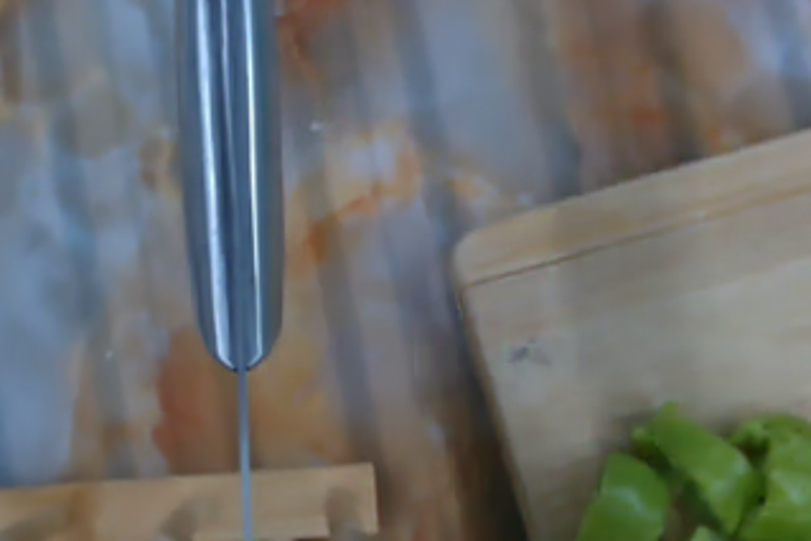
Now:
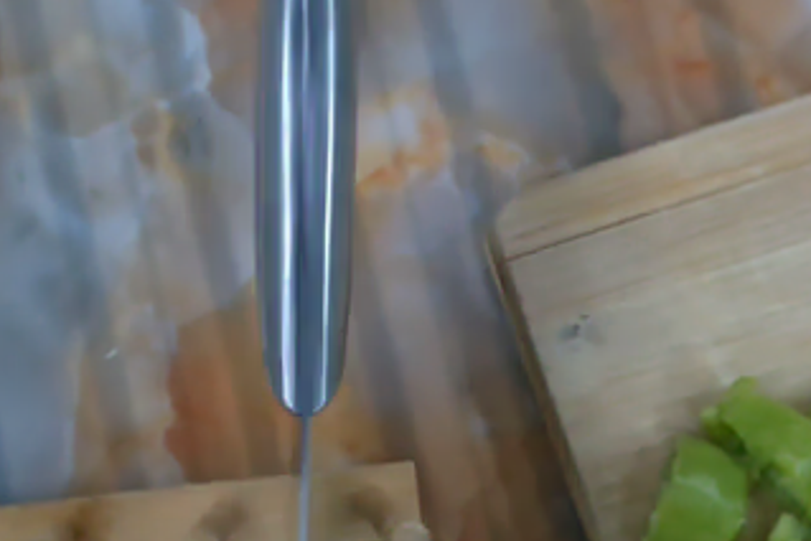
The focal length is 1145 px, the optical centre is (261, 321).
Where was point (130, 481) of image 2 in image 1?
[120, 470]
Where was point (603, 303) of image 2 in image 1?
[551, 329]
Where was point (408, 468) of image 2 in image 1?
[368, 469]
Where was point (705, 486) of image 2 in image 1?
[629, 498]
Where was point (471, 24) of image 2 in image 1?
[447, 69]
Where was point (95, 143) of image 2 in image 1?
[103, 164]
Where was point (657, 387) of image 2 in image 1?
[596, 407]
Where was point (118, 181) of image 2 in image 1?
[121, 200]
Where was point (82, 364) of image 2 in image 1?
[81, 364]
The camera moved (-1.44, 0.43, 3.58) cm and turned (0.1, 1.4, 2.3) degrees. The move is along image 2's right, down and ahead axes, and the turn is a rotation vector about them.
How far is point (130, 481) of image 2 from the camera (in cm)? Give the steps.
Match in image 1: (120, 470)
Lens distortion: small
Corrected for the turn = (120, 470) rotated by (-0.1, -1.4, -2.3) degrees = (98, 479)
Disparity in x = 98 - 130 = -32 px
Pixels from centre = 98 - 261 = -163 px
Depth = (focal length * move right - pixels from centre * move ahead) / disparity = (1145 * (-1.44) - (-163) * 3.58) / (-32) = (-1648.8 - (-583.54)) / (-32) = -1065.26 / (-32) = 33.3 cm
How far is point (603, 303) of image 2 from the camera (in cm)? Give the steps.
Match in image 1: (551, 329)
Lens distortion: small
Corrected for the turn = (551, 329) rotated by (-0.1, -1.4, -2.3) degrees = (522, 320)
Disparity in x = 522 - 603 = -81 px
Pixels from centre = 522 - 261 = 261 px
Depth = (focal length * move right - pixels from centre * move ahead) / disparity = (1145 * (-1.44) - 261 * 3.58) / (-81) = (-1648.8 - 934.38) / (-81) = -2583.18 / (-81) = 31.9 cm
